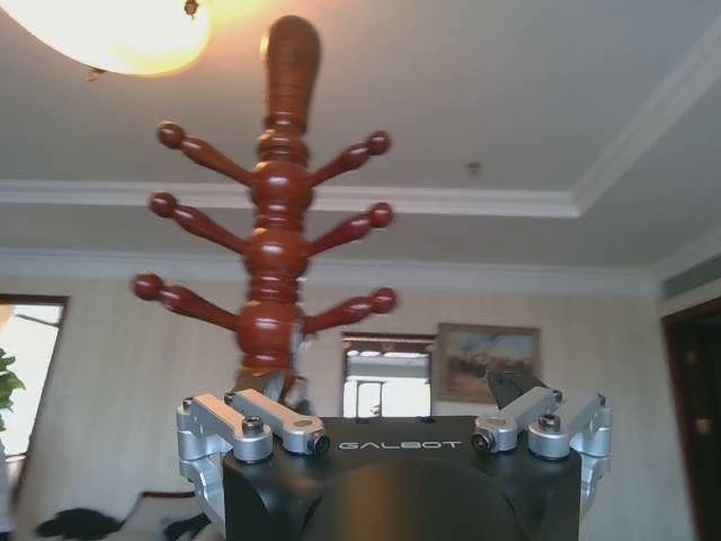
(1) Does the camera see the stand near x=276, y=249 at a greater distance than the spot at x=98, y=304?
Solution: No.
(2) Tell me if the spot at x=14, y=468 is beyond 5 metres from the camera.
Solution: No.
(3) Which object has the greater depth, the spot at x=142, y=111 or the spot at x=236, y=204?
Solution: spot at x=236, y=204
(4) Estimate the true distance between the spot at x=236, y=204 and the stand near x=276, y=249. Measure in m. Digits only.
Solution: 2.48
(5) Camera distance of the spot at x=676, y=337? Measure in m. Digits only.
Solution: 3.37
